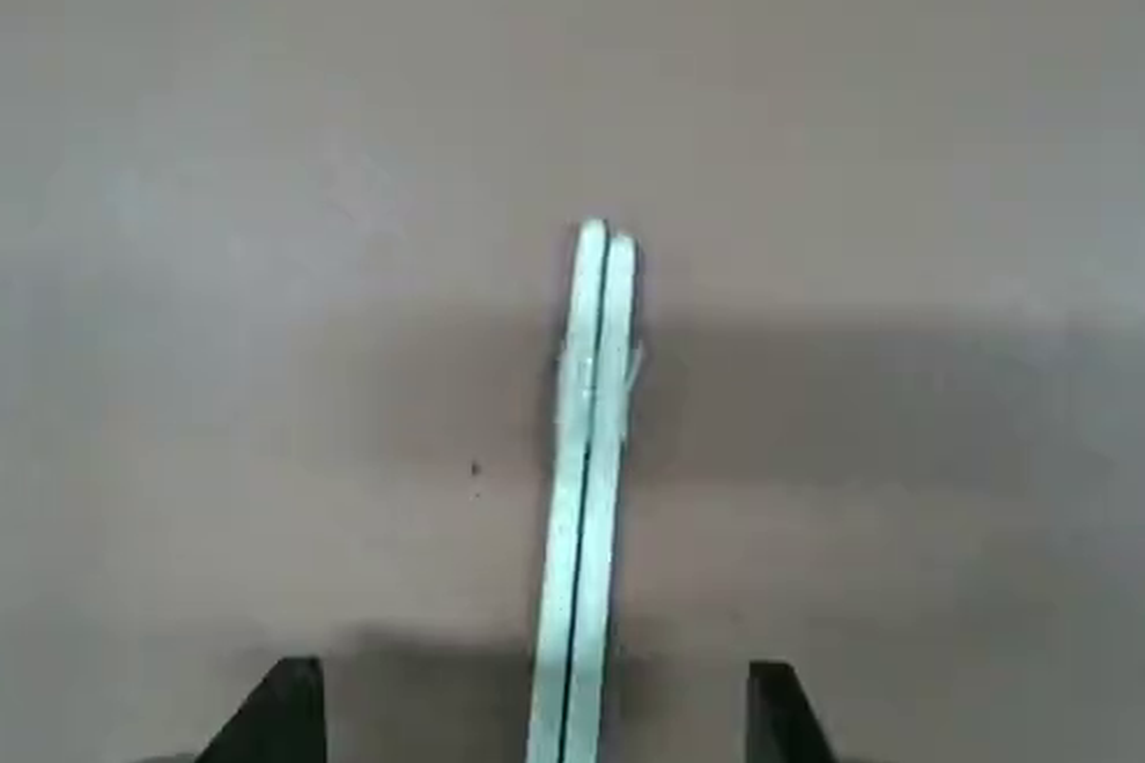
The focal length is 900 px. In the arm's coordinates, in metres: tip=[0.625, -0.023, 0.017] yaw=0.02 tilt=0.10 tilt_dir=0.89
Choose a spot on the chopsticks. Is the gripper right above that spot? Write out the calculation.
Chopsticks: pixel (586, 526)
Going straight down, the gripper lands at: (540, 661)
Error right in the image ≈ 0.010 m
Error up in the image ≈ 0.026 m
Image right, in the arm's axes = (cos(yaw), sin(yaw)) = (cos(0.02), sin(0.02)) = (1.000, 0.020)
Image up, in the arm's axes = (-sin(yaw), cos(yaw)) = (-0.020, 1.000)
Move = error right × image right + error up × image up = 0.010 × (1.000, 0.020) + 0.026 × (-0.020, 1.000) = (0.009, 0.026) m
Target = tip + move = (0.625, -0.023) + (0.009, 0.026) = (0.634, 0.003) m
Length of the move = √(0.009² + 0.026²) = 0.028 m
Lined up (within 0.02 m)? 0.028 ≥ 0.02, so no
